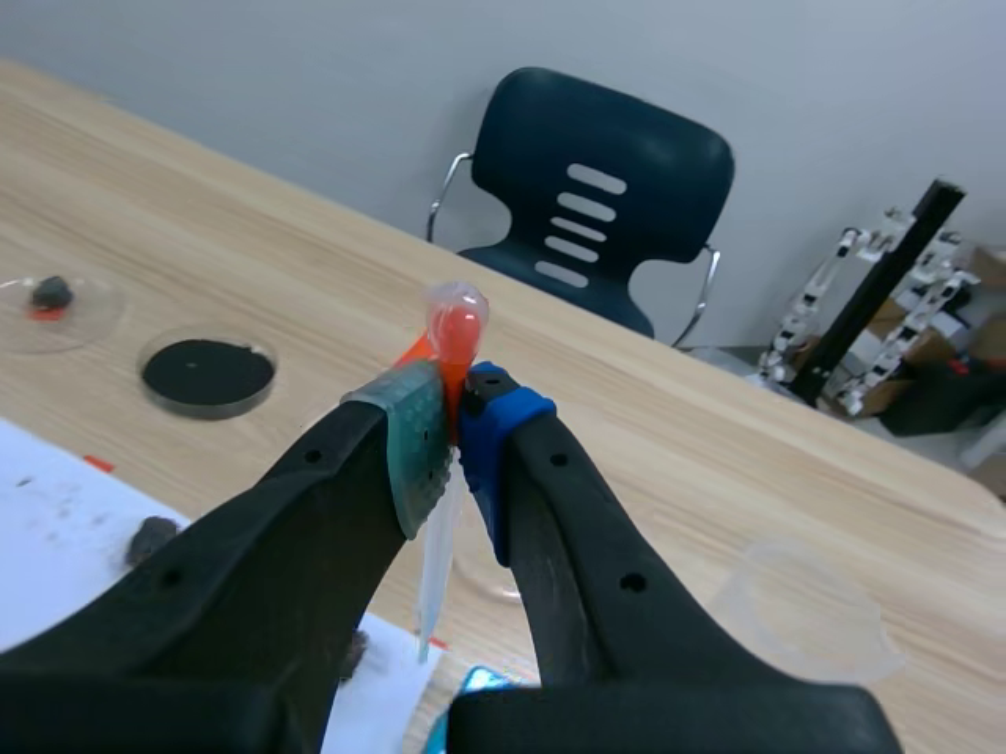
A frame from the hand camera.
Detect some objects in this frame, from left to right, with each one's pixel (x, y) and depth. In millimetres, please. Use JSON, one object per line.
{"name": "dark stone", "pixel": [52, 292], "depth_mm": 429}
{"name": "white paper sheet", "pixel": [66, 525], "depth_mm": 326}
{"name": "petri dish", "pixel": [96, 308], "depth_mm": 449}
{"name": "dark stone", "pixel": [154, 533], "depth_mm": 316}
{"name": "petri dish", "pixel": [200, 371], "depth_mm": 427}
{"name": "dark stone", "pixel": [359, 643], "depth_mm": 304}
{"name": "clear plastic cup", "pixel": [475, 560], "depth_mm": 377}
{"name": "dark blue chair", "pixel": [596, 183], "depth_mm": 1131}
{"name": "cardboard box", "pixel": [876, 401], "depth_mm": 2013}
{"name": "cardboard box", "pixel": [890, 310], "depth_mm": 1851}

